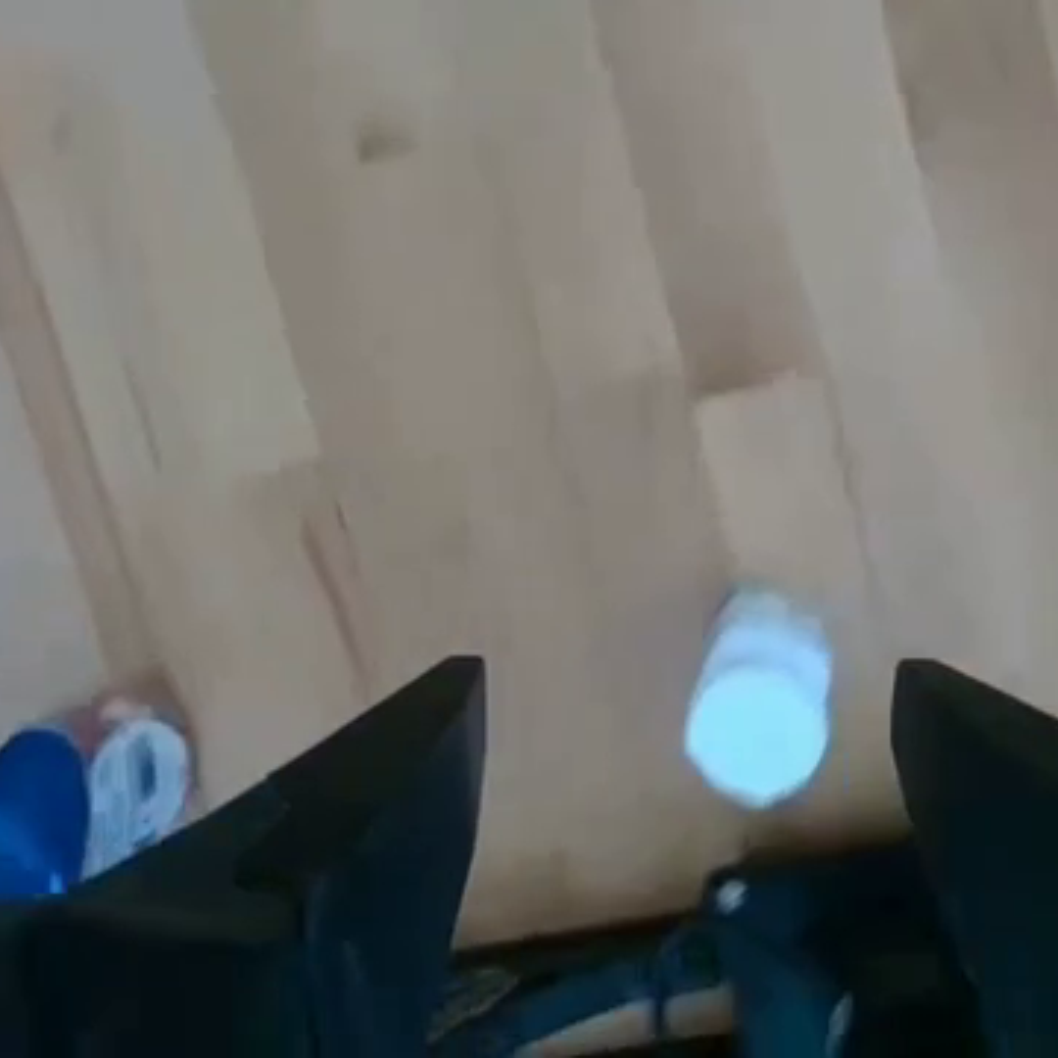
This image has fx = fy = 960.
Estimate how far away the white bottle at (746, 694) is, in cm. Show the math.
Real size: about 3.9 cm
Endpoints: (697, 680), (830, 719)
Size in pixels = sqrt((830 - 697)^2 + (719 - 680)^2) = 139 px
Distance from the camera = focal length * real size / size in pixels = 960 * 3.9 / 139 = 26.9 cm
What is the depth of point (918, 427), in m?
0.322
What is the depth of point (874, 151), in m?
0.314
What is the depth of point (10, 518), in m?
0.381
